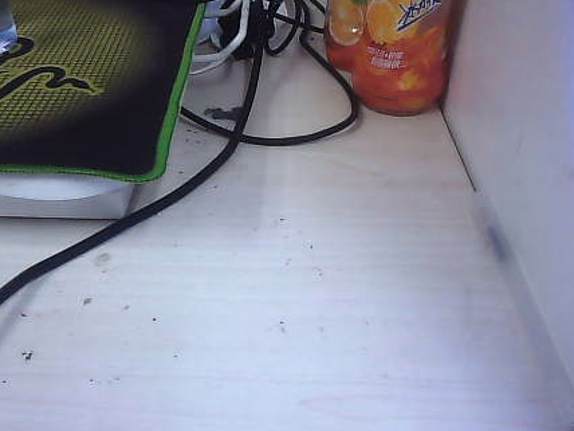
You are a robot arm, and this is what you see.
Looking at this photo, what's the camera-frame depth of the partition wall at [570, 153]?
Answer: Looks like 27.2 centimeters.
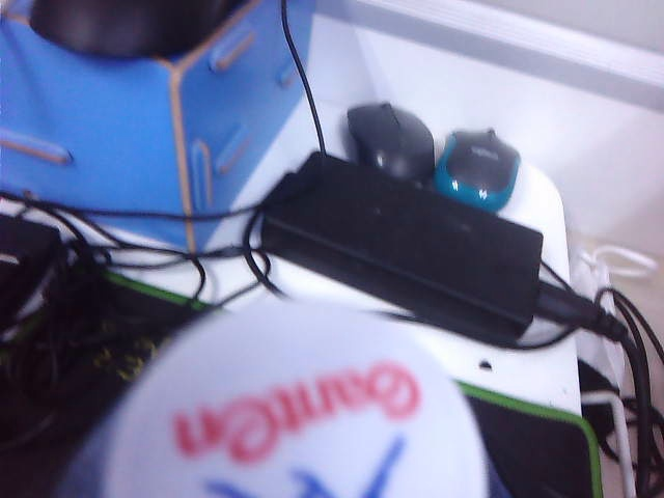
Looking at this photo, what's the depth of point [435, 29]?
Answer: Looks like 35.1 centimeters.
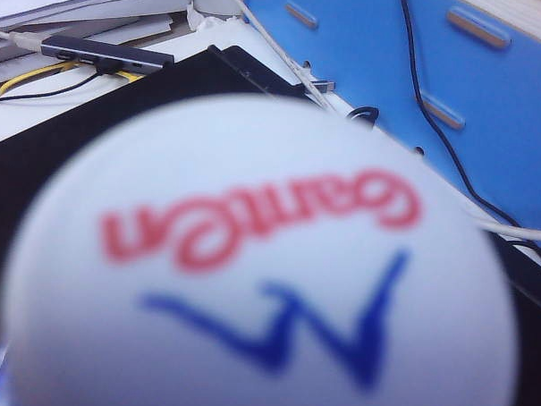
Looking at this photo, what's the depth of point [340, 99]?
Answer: Looks like 35.0 centimeters.
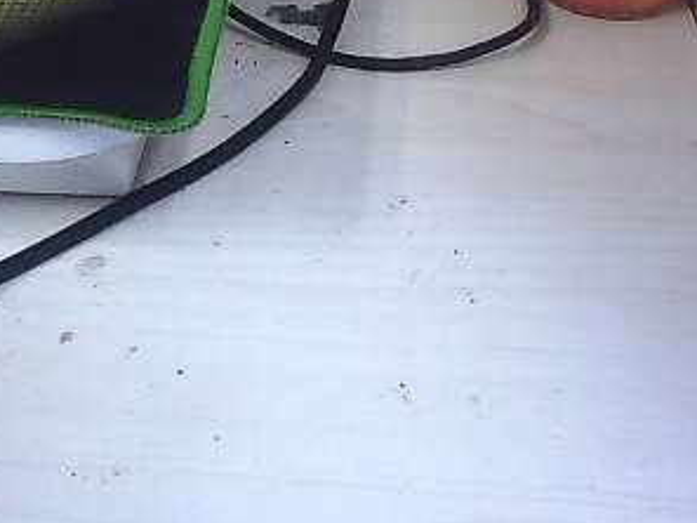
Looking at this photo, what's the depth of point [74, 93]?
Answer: Looks like 28.3 centimeters.
